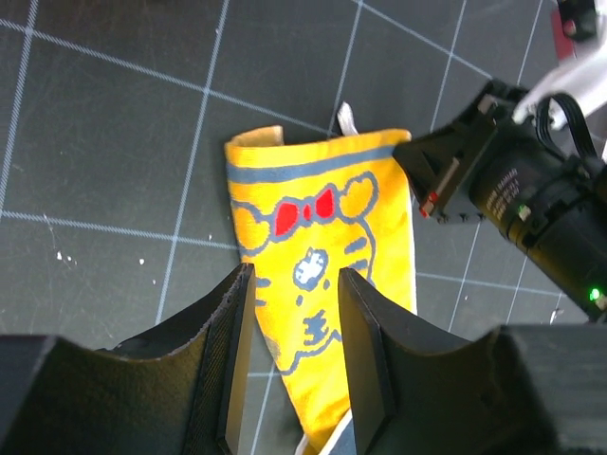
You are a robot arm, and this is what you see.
* **left/right shift for the towel at 321,208:** Right: 0.018 metres
* **the towel at 321,208 distance along gripper axis:** 0.128 metres
